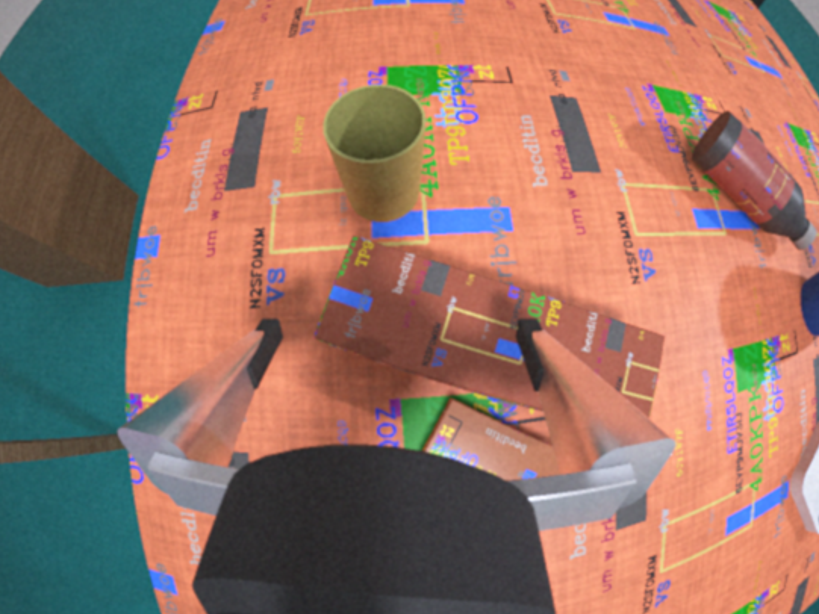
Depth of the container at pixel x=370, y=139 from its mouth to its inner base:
71 millimetres
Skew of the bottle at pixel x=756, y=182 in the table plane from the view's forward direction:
48 degrees
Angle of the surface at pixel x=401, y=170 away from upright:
1 degree
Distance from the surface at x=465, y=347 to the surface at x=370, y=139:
149 millimetres
